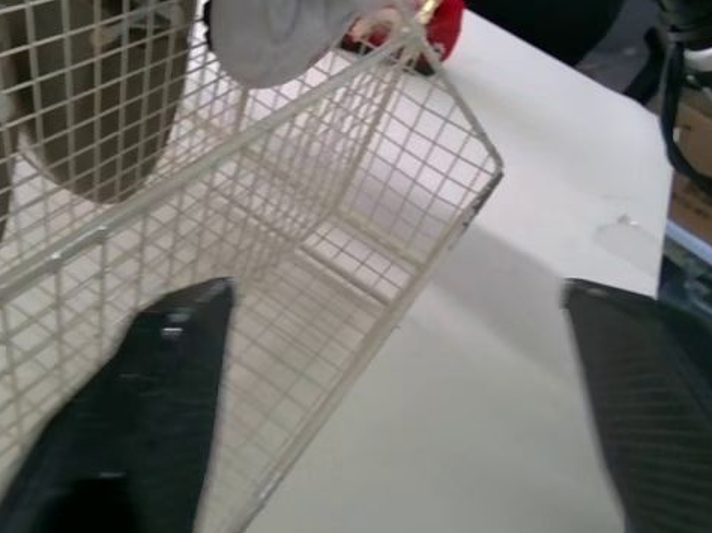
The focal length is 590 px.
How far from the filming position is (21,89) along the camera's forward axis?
19.6cm

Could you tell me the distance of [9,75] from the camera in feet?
0.62

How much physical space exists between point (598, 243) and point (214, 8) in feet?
1.19

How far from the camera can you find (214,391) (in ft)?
0.29

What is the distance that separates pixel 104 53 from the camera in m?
0.22

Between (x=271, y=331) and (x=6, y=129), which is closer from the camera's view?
(x=6, y=129)

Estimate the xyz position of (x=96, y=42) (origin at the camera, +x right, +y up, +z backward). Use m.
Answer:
(-0.095, 0.082, -0.211)

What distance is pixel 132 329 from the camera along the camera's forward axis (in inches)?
3.03

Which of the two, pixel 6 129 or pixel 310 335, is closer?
pixel 6 129

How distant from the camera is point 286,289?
327 millimetres

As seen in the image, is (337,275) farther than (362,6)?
Yes

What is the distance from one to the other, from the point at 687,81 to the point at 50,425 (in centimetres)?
36.7

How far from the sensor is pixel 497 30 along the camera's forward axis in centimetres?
69.3

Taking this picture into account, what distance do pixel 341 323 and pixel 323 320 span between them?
10 millimetres

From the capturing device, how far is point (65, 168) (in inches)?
9.49

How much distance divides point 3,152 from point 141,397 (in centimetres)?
17.1

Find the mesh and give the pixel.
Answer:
(314, 192)

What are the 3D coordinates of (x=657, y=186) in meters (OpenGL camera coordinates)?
(0.286, 0.076, -0.565)
